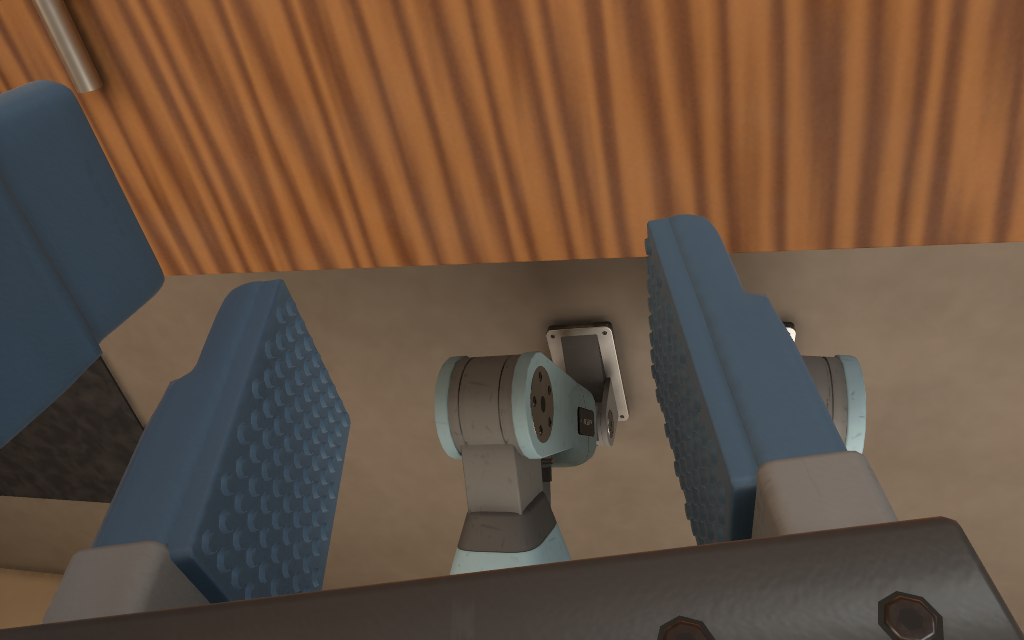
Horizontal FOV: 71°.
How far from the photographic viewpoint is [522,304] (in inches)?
52.45

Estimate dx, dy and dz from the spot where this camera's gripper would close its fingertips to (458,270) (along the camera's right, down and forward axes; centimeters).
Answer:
(-9.3, -9.3, 119.0)

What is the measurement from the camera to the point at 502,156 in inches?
12.96

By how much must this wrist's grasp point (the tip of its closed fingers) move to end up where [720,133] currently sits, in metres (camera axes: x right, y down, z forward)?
(0.093, -0.080, 0.170)

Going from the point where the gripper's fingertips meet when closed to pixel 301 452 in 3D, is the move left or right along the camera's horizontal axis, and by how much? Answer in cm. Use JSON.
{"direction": "left", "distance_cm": 2.9}

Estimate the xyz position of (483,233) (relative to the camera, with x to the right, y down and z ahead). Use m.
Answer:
(-0.014, -0.043, 0.355)

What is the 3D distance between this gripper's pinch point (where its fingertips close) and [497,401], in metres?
0.70

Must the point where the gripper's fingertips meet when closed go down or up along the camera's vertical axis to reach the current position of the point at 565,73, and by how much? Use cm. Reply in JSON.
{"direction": "up", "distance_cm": 10.6}

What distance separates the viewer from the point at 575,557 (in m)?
1.71

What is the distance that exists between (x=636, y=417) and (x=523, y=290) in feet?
1.16

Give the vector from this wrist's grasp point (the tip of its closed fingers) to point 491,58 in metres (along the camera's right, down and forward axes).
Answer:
(-0.003, -0.113, 0.174)

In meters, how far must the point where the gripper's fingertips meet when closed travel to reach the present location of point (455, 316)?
1.26

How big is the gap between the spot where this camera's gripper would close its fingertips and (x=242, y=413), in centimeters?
4.6

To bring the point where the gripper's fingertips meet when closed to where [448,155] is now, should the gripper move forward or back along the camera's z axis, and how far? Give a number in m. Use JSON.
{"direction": "forward", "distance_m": 0.204}

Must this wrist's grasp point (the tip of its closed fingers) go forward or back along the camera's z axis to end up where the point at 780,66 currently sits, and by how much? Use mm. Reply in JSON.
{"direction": "forward", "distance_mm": 150}

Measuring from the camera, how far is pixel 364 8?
30.5 centimetres

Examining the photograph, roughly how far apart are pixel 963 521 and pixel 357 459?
50.21 inches

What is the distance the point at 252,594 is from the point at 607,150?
26.0 centimetres

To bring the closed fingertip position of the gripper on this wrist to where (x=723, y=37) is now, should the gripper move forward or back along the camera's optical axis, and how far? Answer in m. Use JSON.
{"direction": "forward", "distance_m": 0.149}

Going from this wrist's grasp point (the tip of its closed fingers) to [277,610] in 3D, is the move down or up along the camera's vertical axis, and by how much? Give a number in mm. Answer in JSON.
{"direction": "down", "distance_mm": 25}
